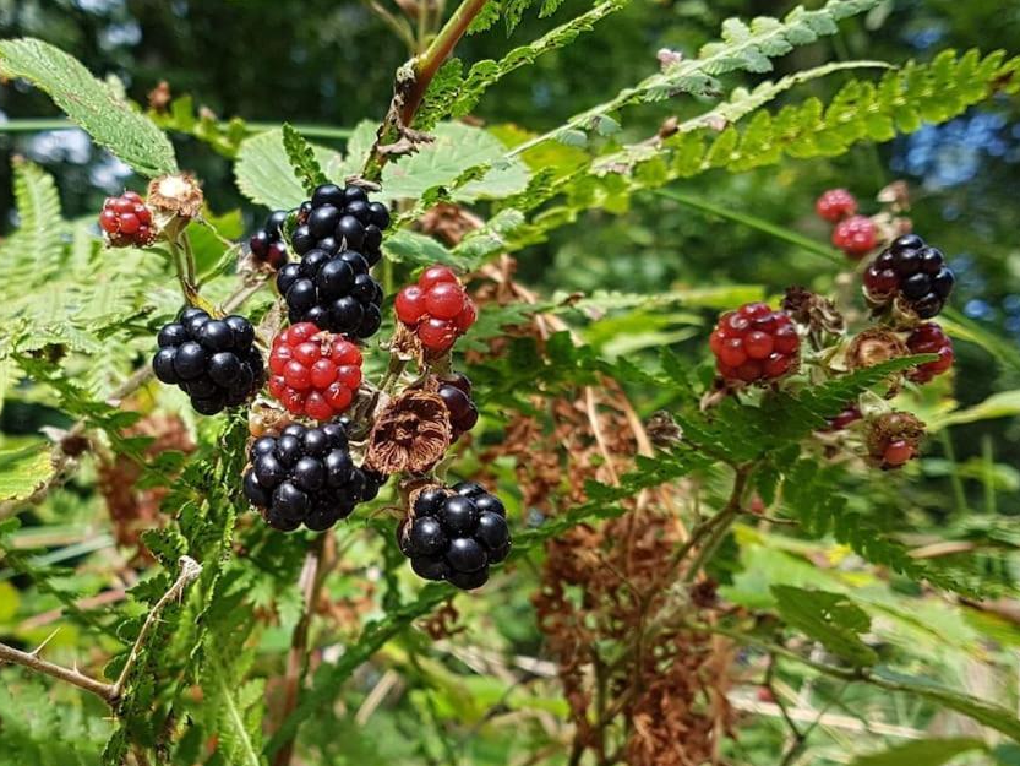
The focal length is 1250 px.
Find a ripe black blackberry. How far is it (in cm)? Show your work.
Position in the image: (307, 478)
Edges: (245, 477), (383, 479)
Span in pixels = √((383 - 245)² + (479 - 477)²) = 138 px
True span ≈ 2.3 cm
Distance = focal length · true span / span in pixels = 1250 · 2.3 / 138 = 20.8 cm
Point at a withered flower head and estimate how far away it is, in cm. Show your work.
Position in the image: (409, 434)
Edges: (375, 470), (441, 400)
Span in pixels = √((441 - 375)² + (470 - 400)²) = 96 px
True span ≈ 1.6 cm
Distance = focal length · true span / span in pixels = 1250 · 1.6 / 96 = 20.8 cm
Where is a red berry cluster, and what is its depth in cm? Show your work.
Position in the image: (314, 370)
Edges: (278, 335), (348, 405)
Span in pixels = √((348 - 278)² + (405 - 335)²) = 99 px
True span ≈ 1.7 cm
Distance = focal length · true span / span in pixels = 1250 · 1.7 / 99 = 21.5 cm
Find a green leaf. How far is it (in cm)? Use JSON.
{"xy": [78, 97], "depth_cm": 23.5}
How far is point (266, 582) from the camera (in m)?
0.314
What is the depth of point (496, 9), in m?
0.215
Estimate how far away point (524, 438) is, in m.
0.347
